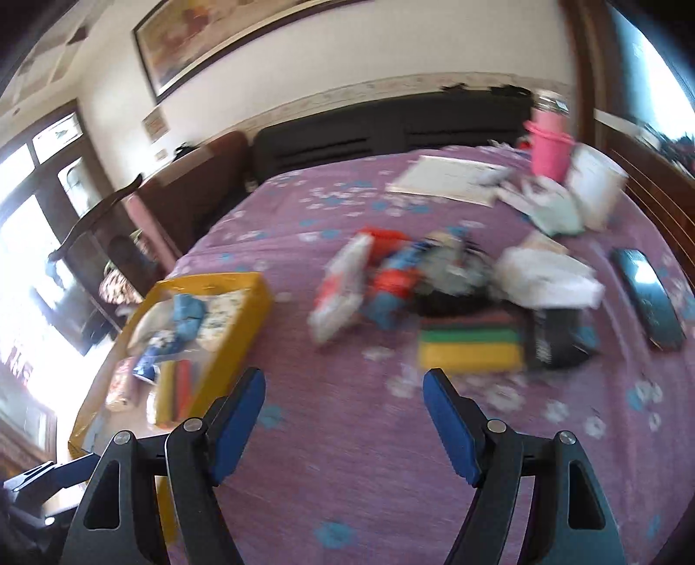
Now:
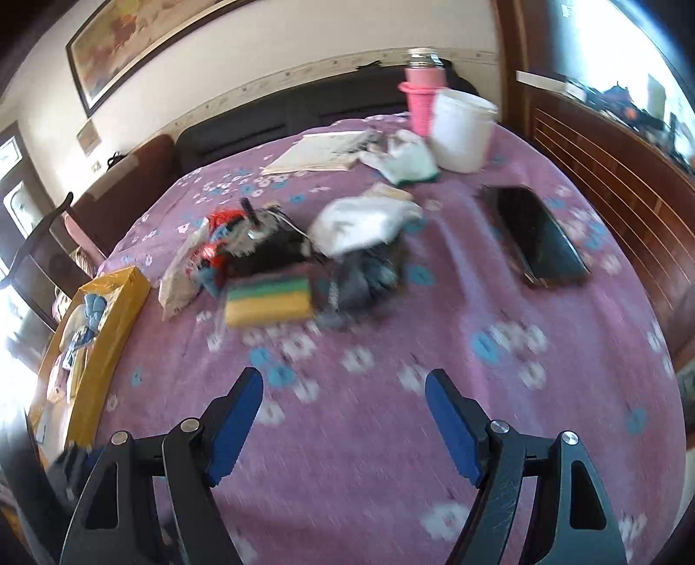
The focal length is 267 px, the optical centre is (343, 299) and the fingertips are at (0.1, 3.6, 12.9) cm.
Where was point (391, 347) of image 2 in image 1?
[578, 401]
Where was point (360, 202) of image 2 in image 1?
[556, 259]
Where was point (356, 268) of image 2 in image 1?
[568, 328]
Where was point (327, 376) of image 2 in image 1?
[535, 428]
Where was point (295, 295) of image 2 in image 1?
[506, 346]
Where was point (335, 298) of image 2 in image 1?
[547, 355]
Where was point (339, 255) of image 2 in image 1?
[540, 309]
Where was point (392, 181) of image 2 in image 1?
[546, 231]
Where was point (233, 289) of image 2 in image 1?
[421, 327]
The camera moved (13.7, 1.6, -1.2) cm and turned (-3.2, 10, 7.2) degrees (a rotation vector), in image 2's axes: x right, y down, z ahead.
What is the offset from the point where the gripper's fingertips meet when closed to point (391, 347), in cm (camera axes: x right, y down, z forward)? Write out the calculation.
Match in image 1: (578, 401)
Lens distortion: too large to triangulate
Depth ~ 18.7 cm
Right of the camera = (x - centre x) * depth / focal length = (391 - 343) * 18.7 / 267 = 3.4 cm
Down from the camera = (y - centre y) * depth / focal length = (347 - 299) * 18.7 / 267 = 3.4 cm
From the fingertips = (right, down, depth) - fingertips = (3.4, 3.4, 18.7) - (0.1, 3.6, 12.9) = (3.3, -0.2, 5.8) cm
Would the fingertips close on that exact spot? no
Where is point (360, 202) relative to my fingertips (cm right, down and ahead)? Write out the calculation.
Match in image 1: (556, 259)
Lens distortion: too large to triangulate
Depth ~ 22.3 cm
Right of the camera ~ 1.5 cm
Down from the camera ~ -8.5 cm
From the fingertips = (right, down, depth) - fingertips = (1.5, -8.5, 22.3) - (0.1, 3.6, 12.9) = (1.4, -12.1, 9.4) cm
Would the fingertips close on that exact spot? no
